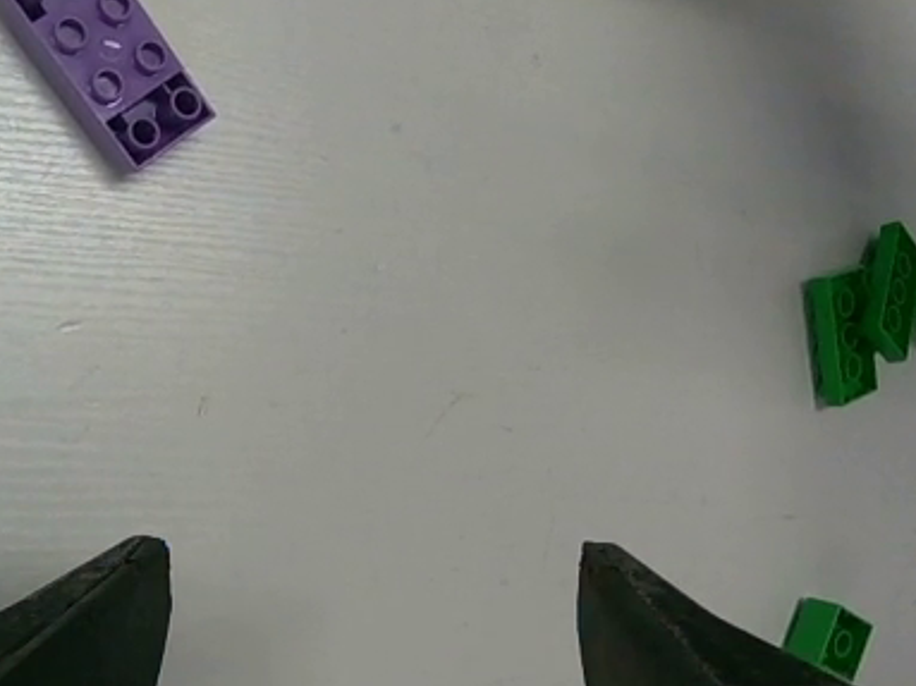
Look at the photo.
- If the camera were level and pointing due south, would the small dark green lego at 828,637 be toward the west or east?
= west
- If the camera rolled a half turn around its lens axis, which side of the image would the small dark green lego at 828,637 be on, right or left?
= left
